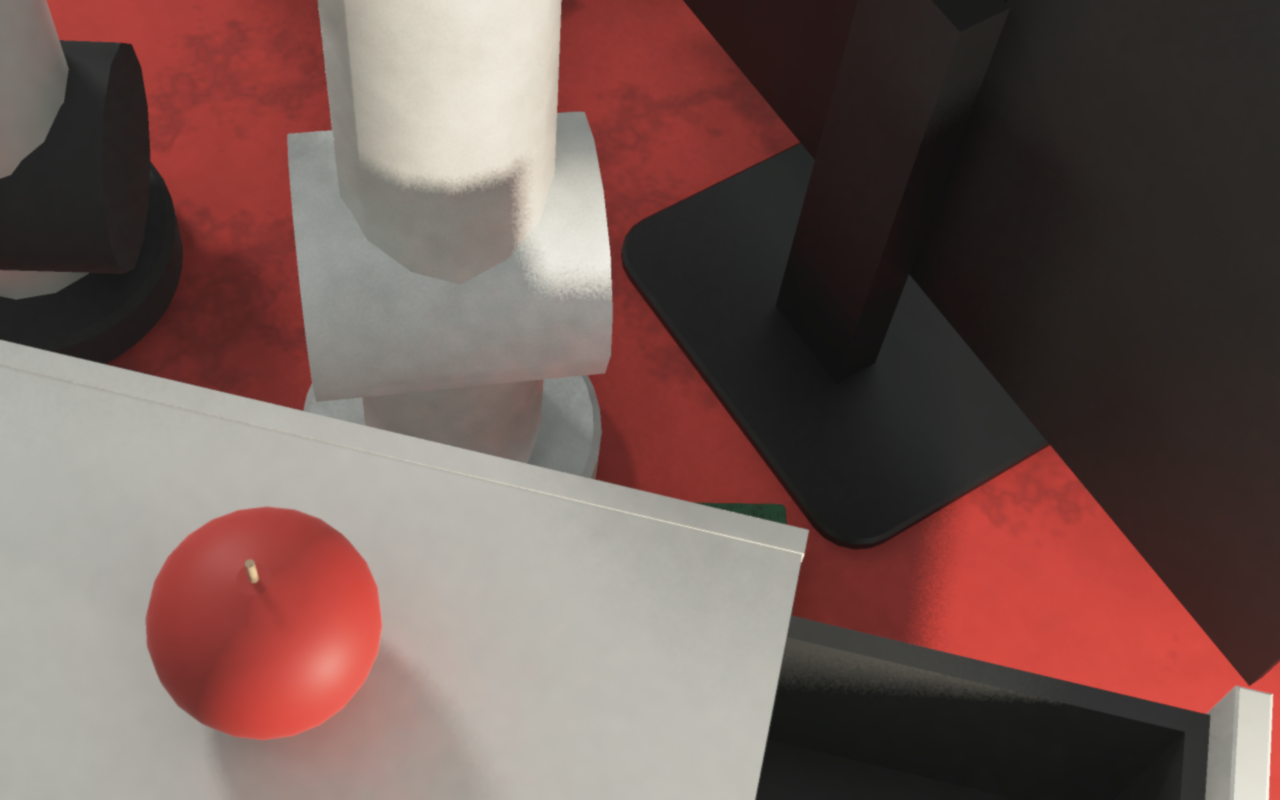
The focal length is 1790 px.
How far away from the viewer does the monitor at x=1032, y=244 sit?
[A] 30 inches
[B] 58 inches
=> [A]
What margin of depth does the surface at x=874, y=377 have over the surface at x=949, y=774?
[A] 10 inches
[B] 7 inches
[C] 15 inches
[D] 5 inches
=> [A]
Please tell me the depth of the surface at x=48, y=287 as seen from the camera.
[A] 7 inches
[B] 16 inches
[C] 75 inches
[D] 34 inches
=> [D]
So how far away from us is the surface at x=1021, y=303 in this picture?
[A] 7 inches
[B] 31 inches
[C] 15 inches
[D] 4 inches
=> [B]
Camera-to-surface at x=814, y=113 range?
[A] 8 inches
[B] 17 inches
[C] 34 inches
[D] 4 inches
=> [C]
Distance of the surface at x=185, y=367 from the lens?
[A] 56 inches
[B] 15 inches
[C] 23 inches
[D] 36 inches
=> [D]
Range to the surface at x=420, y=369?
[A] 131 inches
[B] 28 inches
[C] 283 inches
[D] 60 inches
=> [B]
